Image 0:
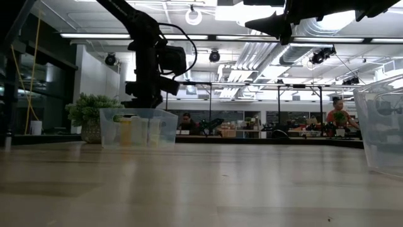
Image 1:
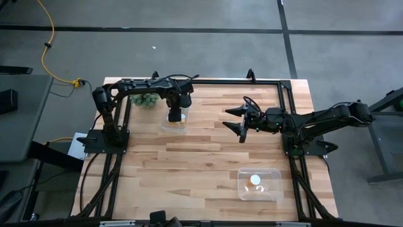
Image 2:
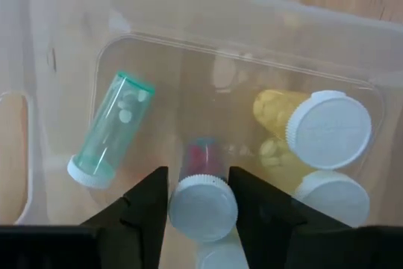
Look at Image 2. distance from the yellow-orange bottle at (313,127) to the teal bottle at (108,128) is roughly 4.0 inches
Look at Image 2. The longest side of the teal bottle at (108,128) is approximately 2.5 inches.
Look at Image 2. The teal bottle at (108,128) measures 1.0 inches across.
